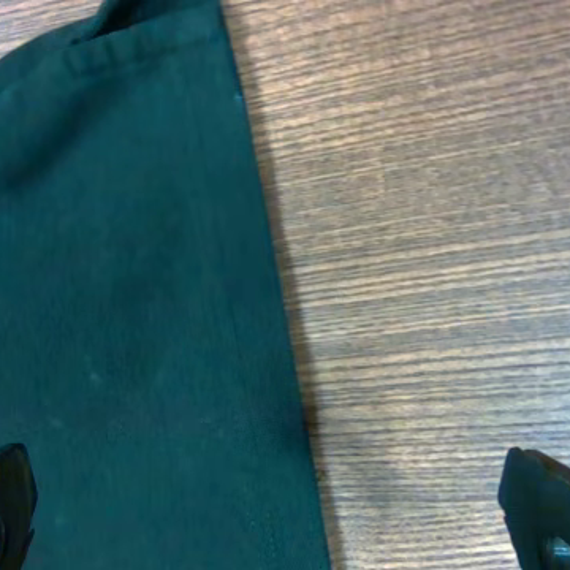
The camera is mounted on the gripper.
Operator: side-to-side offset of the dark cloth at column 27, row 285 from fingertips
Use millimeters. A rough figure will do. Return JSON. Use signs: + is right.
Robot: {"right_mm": -79}
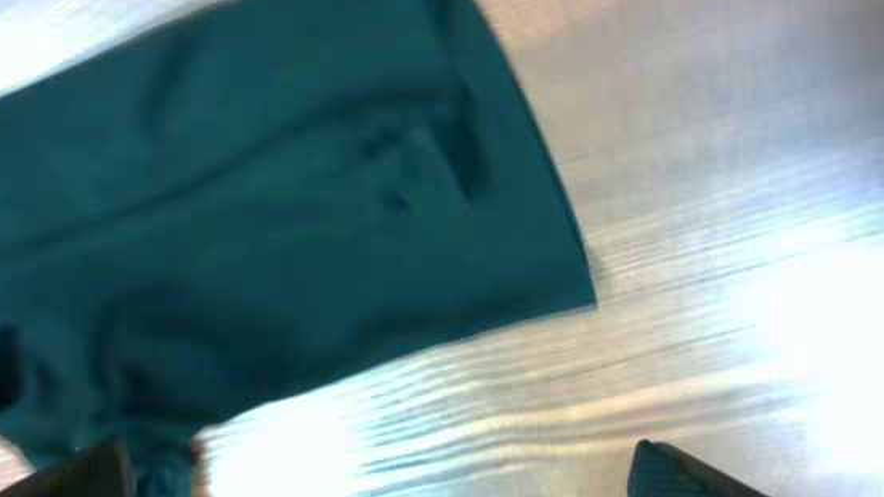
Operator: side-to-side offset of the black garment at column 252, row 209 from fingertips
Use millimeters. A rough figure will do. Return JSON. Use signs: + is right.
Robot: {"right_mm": -94}
